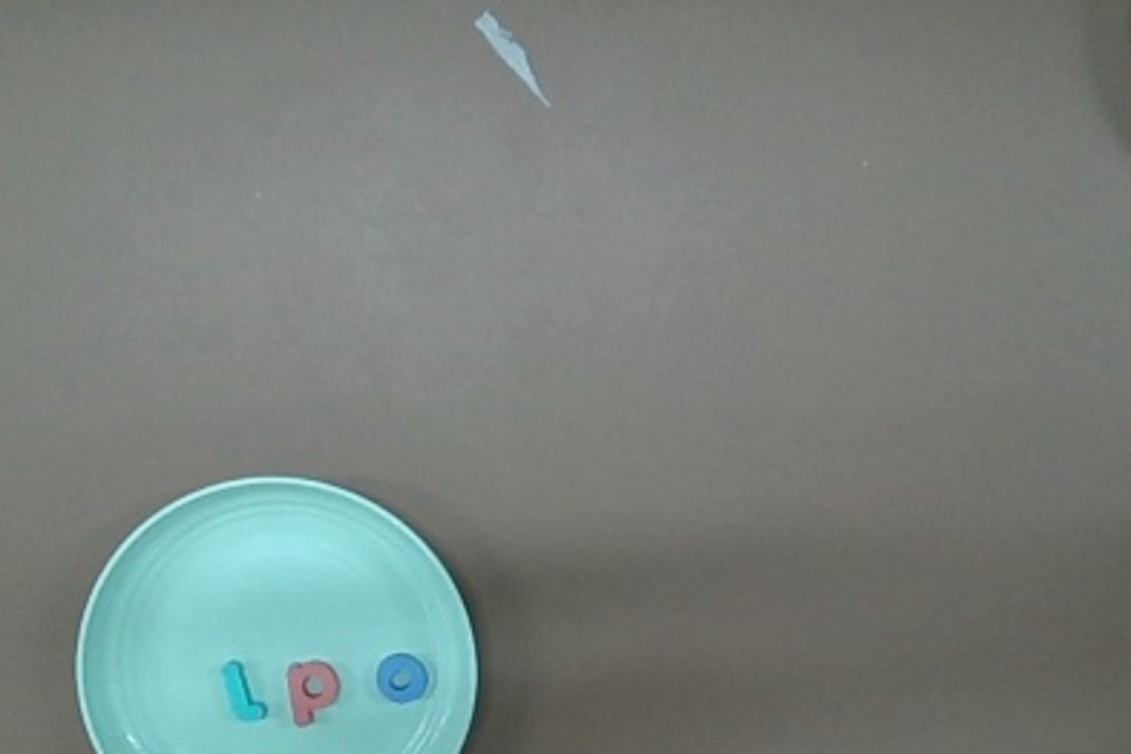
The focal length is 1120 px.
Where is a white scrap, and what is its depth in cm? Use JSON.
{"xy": [493, 33], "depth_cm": 54.4}
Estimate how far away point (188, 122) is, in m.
0.545
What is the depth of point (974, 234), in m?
0.560
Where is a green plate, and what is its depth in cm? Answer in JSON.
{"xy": [274, 666], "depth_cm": 57.1}
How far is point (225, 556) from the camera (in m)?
0.564
